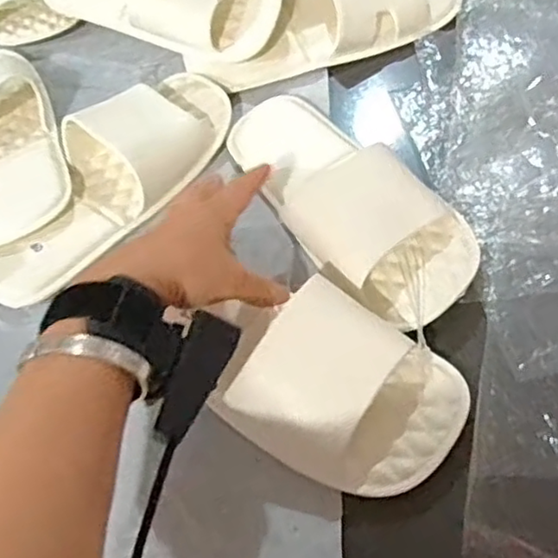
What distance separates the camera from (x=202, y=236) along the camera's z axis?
0.389 meters

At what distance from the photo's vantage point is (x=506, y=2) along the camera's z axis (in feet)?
1.891

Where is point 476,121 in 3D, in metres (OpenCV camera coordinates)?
(0.167, -0.133, 0.517)

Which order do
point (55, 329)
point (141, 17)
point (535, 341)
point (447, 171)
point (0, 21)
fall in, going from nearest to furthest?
1. point (55, 329)
2. point (535, 341)
3. point (447, 171)
4. point (141, 17)
5. point (0, 21)

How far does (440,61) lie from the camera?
1.858 ft

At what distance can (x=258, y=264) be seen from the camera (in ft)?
1.608

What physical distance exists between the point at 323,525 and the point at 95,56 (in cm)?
49.3

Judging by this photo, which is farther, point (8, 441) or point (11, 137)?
point (11, 137)

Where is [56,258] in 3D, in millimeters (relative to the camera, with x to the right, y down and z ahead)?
(-168, -17, 528)

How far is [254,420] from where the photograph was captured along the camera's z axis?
0.410 meters

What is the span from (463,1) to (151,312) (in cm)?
45.4

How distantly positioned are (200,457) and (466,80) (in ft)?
1.236

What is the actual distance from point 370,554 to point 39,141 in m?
0.440

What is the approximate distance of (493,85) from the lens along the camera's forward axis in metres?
0.528

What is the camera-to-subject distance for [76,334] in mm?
327

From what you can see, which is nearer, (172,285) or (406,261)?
(172,285)

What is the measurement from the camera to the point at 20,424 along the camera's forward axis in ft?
0.972

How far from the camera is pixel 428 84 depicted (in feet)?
1.830

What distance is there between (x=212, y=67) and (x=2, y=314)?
275 millimetres

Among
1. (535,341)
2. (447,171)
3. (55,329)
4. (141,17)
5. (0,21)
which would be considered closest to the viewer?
(55,329)

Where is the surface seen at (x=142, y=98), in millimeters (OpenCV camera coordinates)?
(-111, -152, 553)

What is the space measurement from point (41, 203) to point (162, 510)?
271mm

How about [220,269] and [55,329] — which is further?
[220,269]
